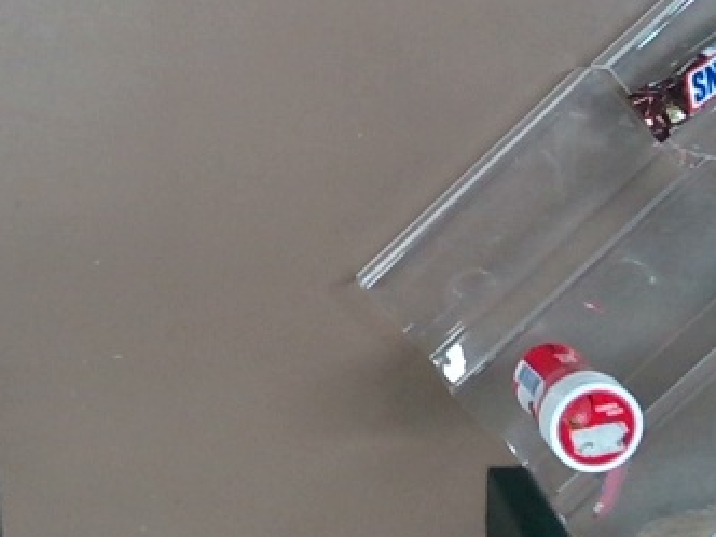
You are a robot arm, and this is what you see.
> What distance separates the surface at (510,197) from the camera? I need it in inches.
24.3 in from the camera.
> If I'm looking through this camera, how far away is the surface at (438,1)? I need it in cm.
About 59.1 cm.
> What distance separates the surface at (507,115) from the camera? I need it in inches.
It's roughly 24.0 in from the lens.
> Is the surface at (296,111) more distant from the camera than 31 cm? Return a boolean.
True
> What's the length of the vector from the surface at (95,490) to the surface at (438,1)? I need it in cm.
Roughly 43.5 cm in a straight line.
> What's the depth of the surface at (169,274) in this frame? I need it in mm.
The surface at (169,274) sits about 614 mm away.
